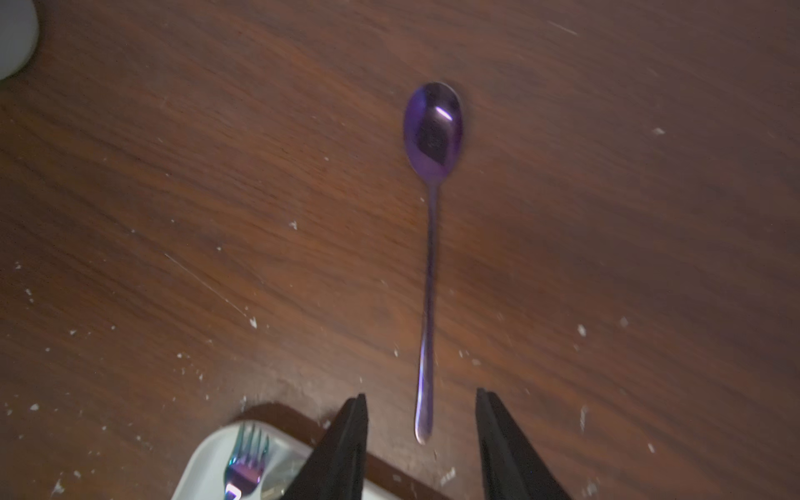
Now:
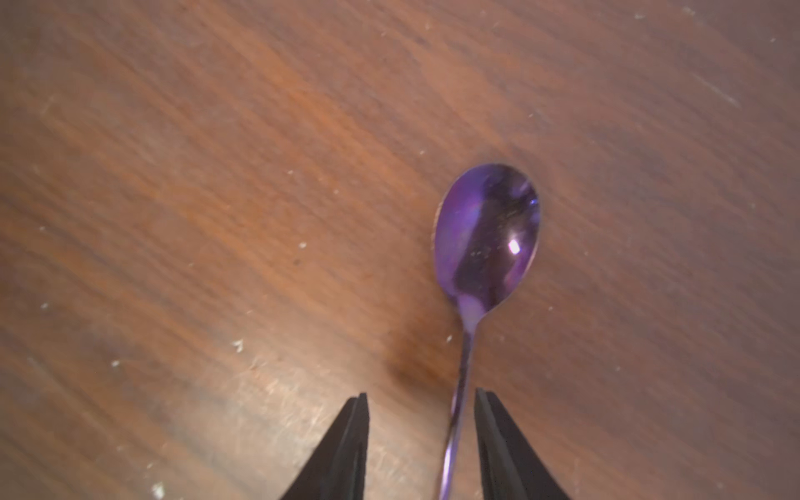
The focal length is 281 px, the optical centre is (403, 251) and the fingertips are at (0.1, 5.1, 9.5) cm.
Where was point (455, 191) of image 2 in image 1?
[410, 104]
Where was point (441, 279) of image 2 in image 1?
[411, 160]
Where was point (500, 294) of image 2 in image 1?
[447, 163]
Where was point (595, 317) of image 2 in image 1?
[510, 173]
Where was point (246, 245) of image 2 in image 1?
[291, 164]
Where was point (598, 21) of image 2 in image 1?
[487, 0]
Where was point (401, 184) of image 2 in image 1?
[381, 113]
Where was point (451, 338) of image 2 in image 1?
[423, 199]
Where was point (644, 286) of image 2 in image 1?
[536, 149]
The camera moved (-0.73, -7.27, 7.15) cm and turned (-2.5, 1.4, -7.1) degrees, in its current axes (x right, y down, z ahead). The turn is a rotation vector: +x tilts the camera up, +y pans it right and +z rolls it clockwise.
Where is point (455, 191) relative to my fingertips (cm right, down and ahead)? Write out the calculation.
In image 1: (410, 104)
Lens distortion: small, but non-square pixels can throw off triangulation
Estimated depth ≈ 10.9 cm
Right of the camera = (x − centre x) × depth ÷ focal length = (455 − 403) × 10.9 ÷ 281 = 2.0 cm
Down from the camera = (y − centre y) × depth ÷ focal length = (191 − 251) × 10.9 ÷ 281 = -2.3 cm
From the fingertips = (right, down, depth) − fingertips = (2.0, -2.3, 10.9) − (0.1, 5.1, 9.5) = (1.9, -7.4, 1.4) cm
Between the fingers? no
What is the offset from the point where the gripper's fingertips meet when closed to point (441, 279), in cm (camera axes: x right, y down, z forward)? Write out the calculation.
In image 1: (411, 160)
Lens distortion: small, but non-square pixels can throw off triangulation
Estimated depth ≈ 11.0 cm
Right of the camera = (x − centre x) × depth ÷ focal length = (441 − 403) × 11.0 ÷ 281 = 1.5 cm
Down from the camera = (y − centre y) × depth ÷ focal length = (279 − 251) × 11.0 ÷ 281 = 1.1 cm
From the fingertips = (right, down, depth) − fingertips = (1.5, 1.1, 11.0) − (0.1, 5.1, 9.5) = (1.4, -4.0, 1.5) cm
Between the fingers? no
